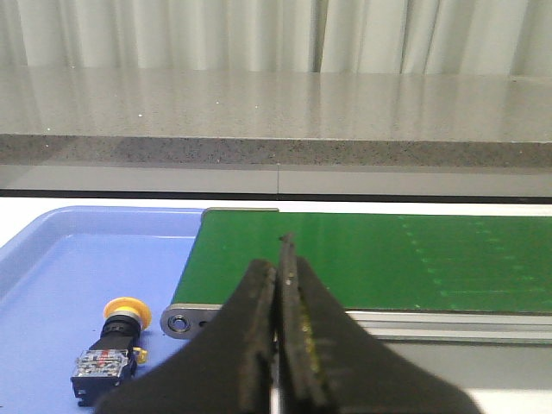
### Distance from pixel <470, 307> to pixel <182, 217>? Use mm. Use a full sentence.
Pixel <182, 217> and pixel <470, 307> are 326 mm apart.

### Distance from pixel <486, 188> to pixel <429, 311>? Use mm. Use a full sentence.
Pixel <429, 311> and pixel <486, 188> are 372 mm apart.

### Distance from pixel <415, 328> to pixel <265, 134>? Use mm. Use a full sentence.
Pixel <265, 134> and pixel <415, 328> are 365 mm apart.

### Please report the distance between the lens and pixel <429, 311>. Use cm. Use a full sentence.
From the lens, pixel <429, 311> is about 30.2 cm away.

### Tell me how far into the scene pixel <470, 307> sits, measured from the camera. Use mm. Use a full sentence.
Relative to the camera, pixel <470, 307> sits at a depth of 304 mm.

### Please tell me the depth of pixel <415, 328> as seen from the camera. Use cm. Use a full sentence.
Pixel <415, 328> has a depth from the camera of 30.4 cm.

